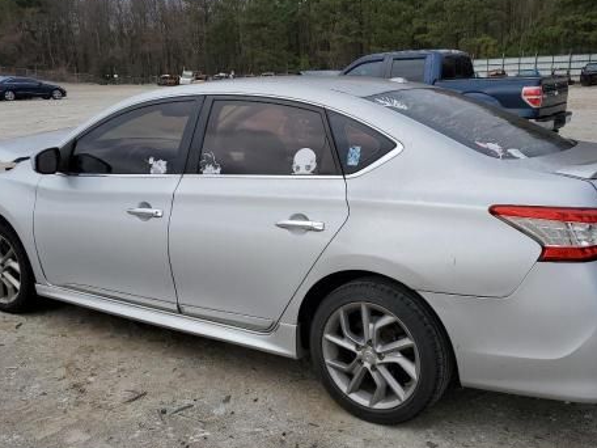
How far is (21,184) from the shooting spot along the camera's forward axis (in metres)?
4.57

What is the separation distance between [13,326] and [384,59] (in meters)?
8.75

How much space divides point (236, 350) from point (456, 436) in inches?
61.1

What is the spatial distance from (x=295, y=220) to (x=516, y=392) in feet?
4.12

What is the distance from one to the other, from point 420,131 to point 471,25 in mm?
71551

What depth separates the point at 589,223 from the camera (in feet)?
8.81

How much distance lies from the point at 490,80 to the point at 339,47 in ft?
223

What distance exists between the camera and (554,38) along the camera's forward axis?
62000mm

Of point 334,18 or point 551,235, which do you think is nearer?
point 551,235

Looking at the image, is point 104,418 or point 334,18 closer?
point 104,418

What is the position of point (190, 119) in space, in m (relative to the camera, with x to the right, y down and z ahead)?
(-0.60, -0.57, 3.84)

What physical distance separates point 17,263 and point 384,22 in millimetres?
72221

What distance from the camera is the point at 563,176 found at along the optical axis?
2830 millimetres

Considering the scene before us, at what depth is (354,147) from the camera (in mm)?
3260

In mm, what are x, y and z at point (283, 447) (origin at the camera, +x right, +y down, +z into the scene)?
(-69, 1019, 3104)

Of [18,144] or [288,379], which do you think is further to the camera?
[18,144]

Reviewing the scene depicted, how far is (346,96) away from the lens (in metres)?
3.43

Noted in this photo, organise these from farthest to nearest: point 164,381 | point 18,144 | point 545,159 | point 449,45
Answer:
point 449,45
point 18,144
point 164,381
point 545,159

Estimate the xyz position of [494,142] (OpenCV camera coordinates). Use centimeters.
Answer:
(94, -39, 331)

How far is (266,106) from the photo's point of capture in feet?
11.8

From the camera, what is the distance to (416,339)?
300 centimetres

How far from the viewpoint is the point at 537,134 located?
3.70m

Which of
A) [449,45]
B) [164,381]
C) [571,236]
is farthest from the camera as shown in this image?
[449,45]
